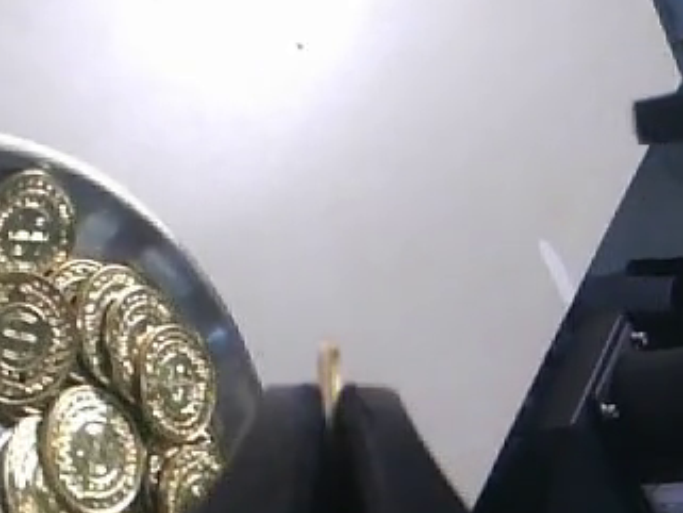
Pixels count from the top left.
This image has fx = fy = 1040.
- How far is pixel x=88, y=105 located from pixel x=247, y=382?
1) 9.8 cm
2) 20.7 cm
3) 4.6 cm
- 1
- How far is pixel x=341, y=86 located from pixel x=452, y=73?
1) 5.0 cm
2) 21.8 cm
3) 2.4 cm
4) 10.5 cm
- 4
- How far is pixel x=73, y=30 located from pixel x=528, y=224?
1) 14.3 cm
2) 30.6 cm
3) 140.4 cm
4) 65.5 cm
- 2
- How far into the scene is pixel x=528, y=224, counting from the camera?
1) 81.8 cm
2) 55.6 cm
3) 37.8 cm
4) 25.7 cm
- 2
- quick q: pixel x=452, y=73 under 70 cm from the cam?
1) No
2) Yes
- 2
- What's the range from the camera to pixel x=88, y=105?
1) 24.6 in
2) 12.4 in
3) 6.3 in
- 2
